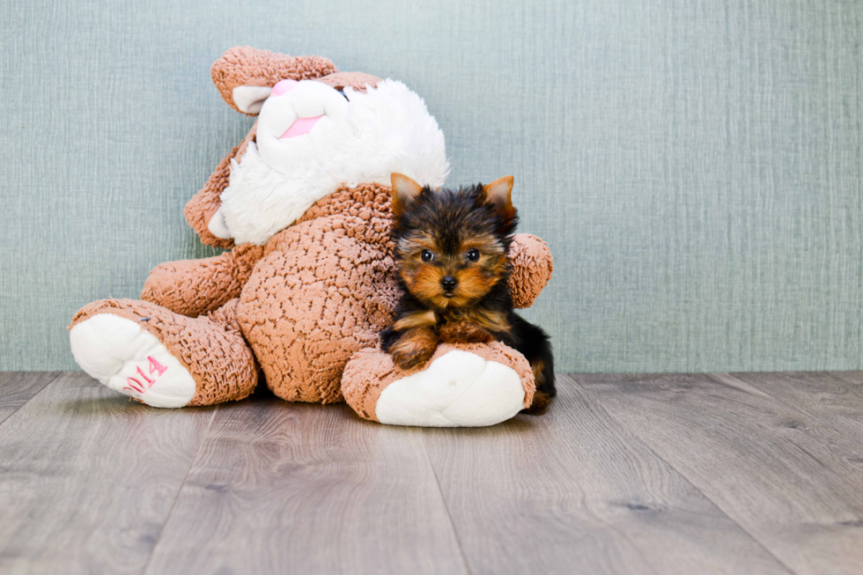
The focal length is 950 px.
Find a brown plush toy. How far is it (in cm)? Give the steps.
Location: (306, 262)
Endpoints: (147, 403), (439, 136)
Size in pixels = √((439 - 147)² + (403 - 136)²) = 396 px
Actual size ≈ 34.3 cm
Depth = focal length · actual size / size in pixels = 950 · 34.3 / 396 = 82.3 cm
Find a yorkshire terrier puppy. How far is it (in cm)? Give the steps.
Location: (459, 277)
Endpoints: (404, 175), (529, 411)
Size in pixels = √((529 - 404)² + (411 - 175)²) = 267 px
Actual size ≈ 20.6 cm
Depth = focal length · actual size / size in pixels = 950 · 20.6 / 267 = 73.3 cm
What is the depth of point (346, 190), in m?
0.831
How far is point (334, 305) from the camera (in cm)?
79.5
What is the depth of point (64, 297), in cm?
93.4
